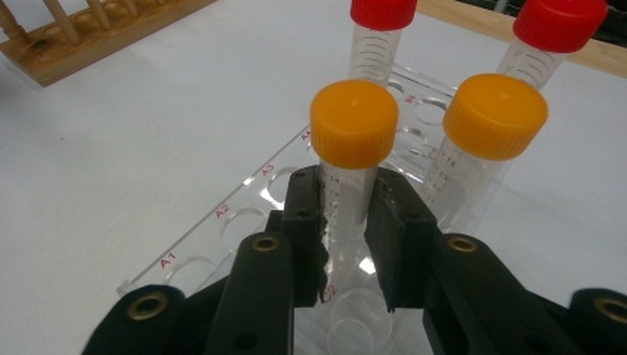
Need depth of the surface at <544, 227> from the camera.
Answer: 18.8 cm
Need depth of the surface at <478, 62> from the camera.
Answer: 28.6 cm
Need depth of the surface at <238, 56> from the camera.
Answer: 29.5 cm
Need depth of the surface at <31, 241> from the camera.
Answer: 18.6 cm
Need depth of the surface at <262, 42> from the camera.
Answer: 31.0 cm
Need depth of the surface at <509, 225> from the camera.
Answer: 18.8 cm
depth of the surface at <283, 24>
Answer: 33.0 cm
